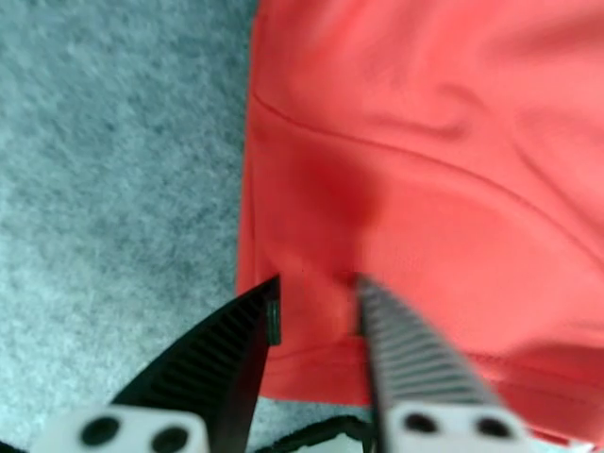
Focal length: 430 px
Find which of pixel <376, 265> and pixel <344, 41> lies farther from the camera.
pixel <376, 265>
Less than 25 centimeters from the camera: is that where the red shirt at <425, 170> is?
Yes
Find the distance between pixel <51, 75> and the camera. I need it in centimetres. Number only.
11.1
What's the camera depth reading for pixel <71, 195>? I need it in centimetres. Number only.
12.4
